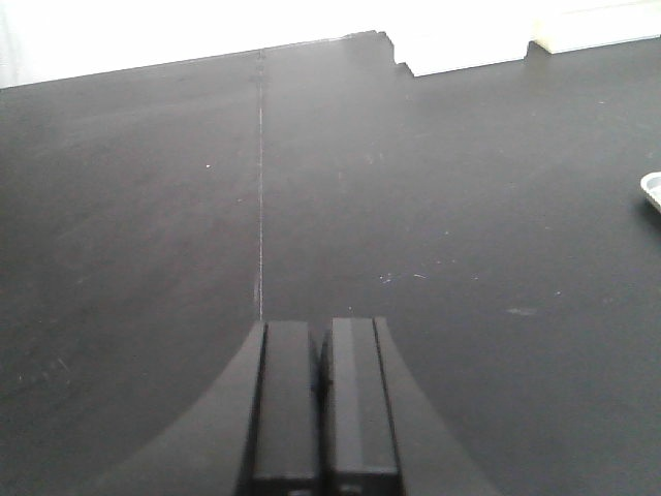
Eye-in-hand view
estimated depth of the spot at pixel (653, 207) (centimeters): 34.2
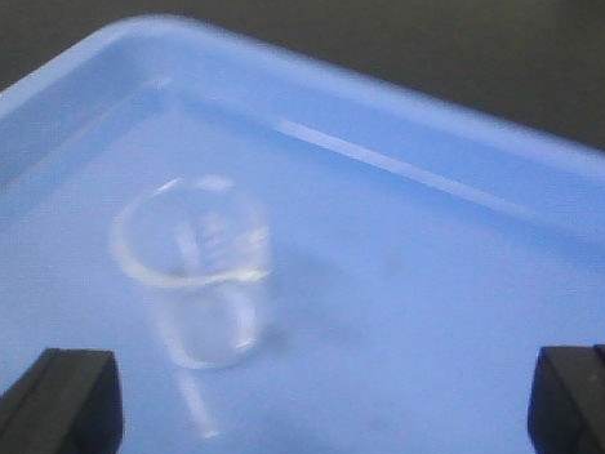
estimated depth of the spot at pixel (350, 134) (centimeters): 31.5
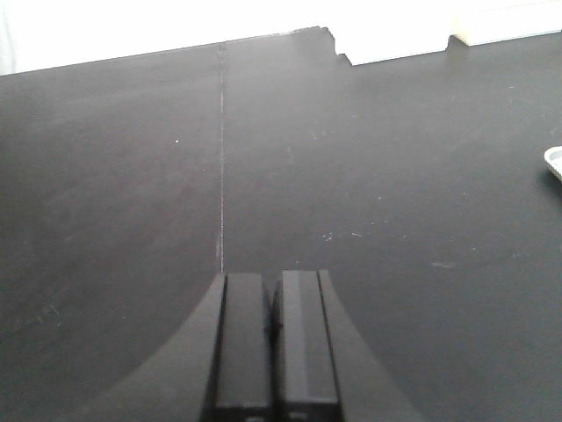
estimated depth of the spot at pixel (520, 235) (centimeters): 29.8
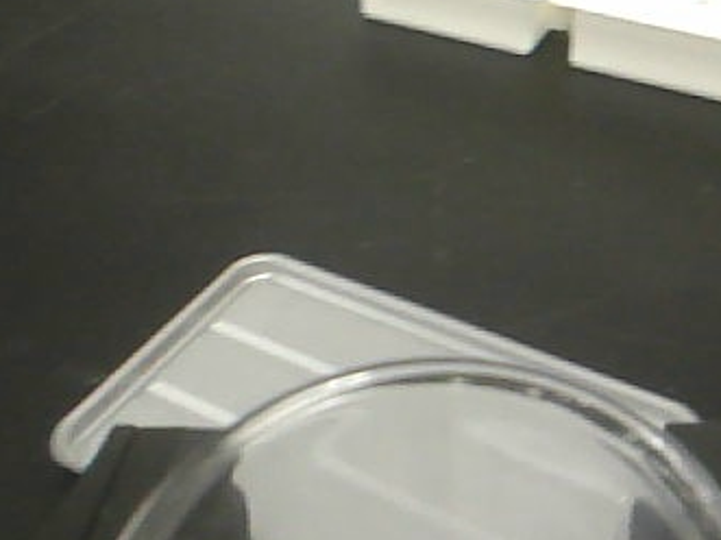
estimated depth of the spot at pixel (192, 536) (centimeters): 10.4
